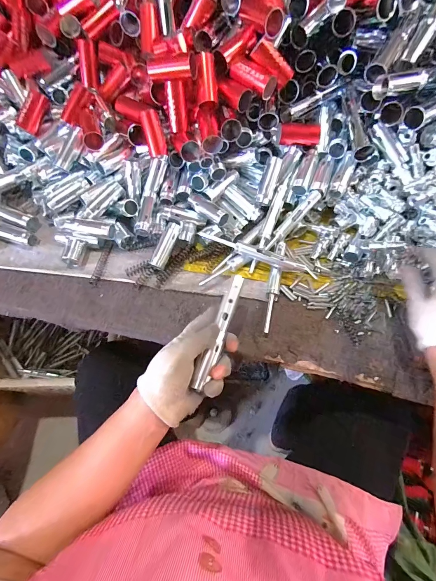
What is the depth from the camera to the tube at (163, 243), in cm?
41.9
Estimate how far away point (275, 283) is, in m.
0.403
